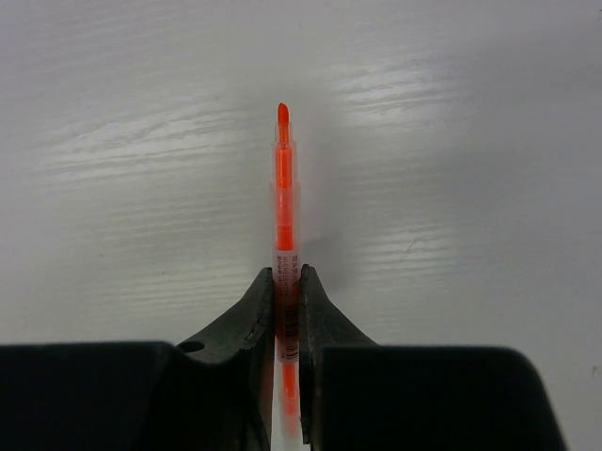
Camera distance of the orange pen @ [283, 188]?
Approximately 0.151 meters.

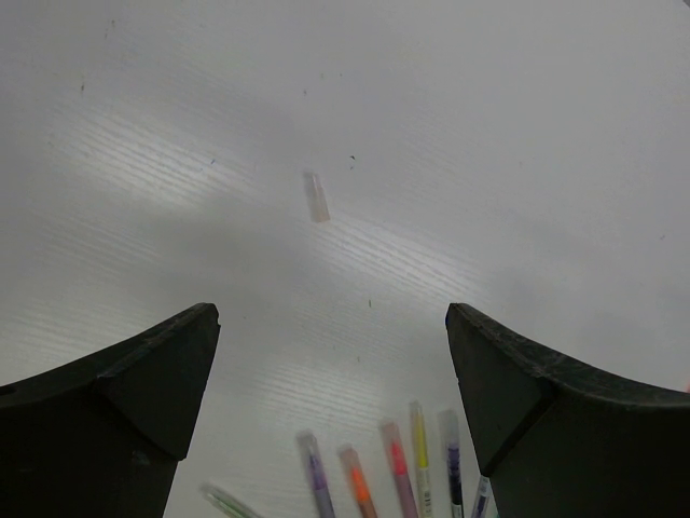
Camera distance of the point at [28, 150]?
Approximately 0.238 meters.

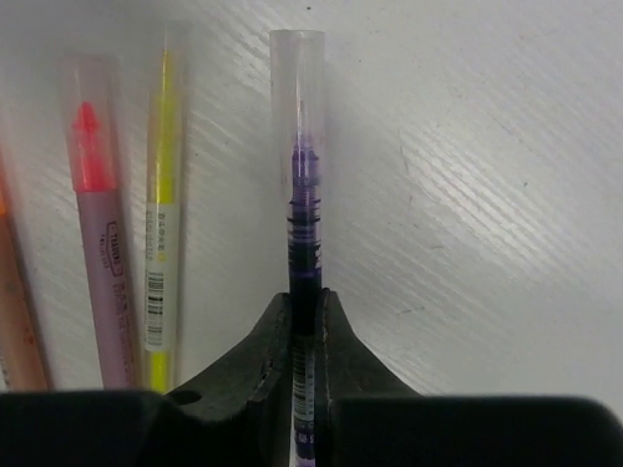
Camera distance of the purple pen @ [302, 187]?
Approximately 0.136 meters.

